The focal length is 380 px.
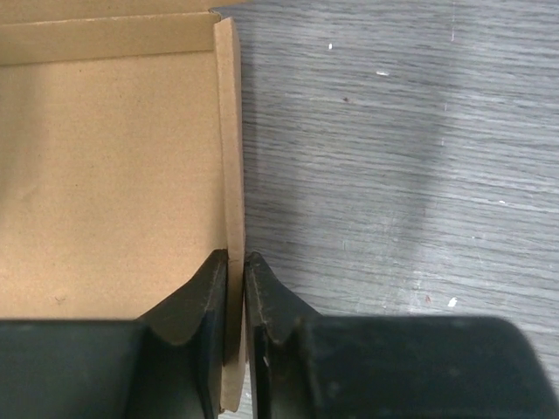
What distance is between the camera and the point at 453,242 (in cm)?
14.8

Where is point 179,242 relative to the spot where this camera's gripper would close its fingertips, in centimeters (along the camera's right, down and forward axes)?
(-2.4, -0.6, 0.6)

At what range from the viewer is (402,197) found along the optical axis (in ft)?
0.485

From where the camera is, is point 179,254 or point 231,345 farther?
point 179,254

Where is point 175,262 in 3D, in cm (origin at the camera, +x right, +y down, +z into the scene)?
(-4.4, 2.2, 15.5)

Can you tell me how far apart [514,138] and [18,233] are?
20.4 cm

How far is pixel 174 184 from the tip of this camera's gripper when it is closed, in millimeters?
39

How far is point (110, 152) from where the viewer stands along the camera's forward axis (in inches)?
5.99

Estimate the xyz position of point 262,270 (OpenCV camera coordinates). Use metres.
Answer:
(-0.006, 0.019, 0.119)

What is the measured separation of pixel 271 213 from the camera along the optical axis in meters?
0.151

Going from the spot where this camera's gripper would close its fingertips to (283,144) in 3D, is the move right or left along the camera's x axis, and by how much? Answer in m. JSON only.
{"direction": "right", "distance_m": 0.019}

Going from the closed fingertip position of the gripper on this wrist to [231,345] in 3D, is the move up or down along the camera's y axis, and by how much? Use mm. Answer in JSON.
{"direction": "down", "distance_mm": 25}

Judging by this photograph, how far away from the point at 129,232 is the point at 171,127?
0.048 meters

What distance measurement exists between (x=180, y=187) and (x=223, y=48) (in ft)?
0.186

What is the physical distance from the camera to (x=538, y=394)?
3.2 cm

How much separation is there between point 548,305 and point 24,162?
8.57 inches

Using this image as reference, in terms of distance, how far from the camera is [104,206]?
0.154 meters

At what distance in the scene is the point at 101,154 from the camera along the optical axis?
0.152 meters

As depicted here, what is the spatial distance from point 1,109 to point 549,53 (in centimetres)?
21.5

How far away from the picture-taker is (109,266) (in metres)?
0.156

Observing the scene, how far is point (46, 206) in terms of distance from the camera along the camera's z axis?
15.5cm

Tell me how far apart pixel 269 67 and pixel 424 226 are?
84 mm

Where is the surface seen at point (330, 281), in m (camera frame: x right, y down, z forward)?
(0.020, 0.029, 0.153)

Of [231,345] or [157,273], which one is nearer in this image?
[231,345]
